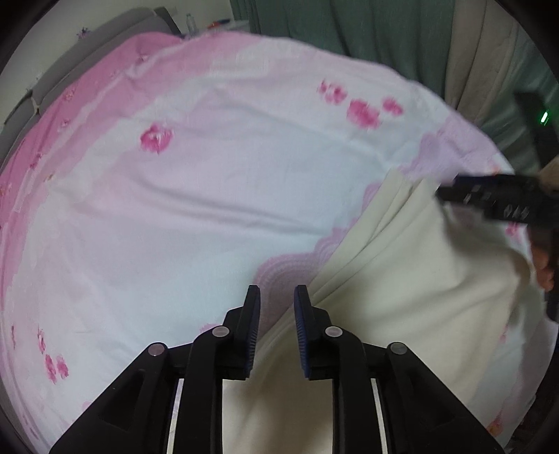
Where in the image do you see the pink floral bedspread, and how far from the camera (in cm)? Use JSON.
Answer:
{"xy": [209, 182], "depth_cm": 20.0}

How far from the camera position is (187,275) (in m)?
0.174

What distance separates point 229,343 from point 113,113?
0.498 metres

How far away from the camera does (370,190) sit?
0.206m

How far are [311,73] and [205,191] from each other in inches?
9.16

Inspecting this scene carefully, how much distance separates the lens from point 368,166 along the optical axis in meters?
0.216

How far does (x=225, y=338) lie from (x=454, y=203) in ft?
0.673

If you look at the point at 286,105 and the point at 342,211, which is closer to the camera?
the point at 342,211

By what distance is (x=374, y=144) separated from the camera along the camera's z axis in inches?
8.77

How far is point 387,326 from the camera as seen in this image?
160 millimetres

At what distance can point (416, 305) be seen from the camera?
0.536 ft

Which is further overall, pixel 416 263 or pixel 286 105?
pixel 286 105

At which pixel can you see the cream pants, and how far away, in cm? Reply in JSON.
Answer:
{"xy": [412, 279], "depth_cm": 17.2}

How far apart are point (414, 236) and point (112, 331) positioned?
330 mm

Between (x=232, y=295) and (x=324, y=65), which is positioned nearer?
(x=232, y=295)

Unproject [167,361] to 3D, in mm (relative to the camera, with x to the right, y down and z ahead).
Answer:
(-41, 46, 62)

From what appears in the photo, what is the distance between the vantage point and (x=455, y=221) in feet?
0.622

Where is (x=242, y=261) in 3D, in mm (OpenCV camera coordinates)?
(-28, 19, 173)

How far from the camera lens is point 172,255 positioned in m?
0.181

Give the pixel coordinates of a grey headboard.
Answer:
[87, 48]
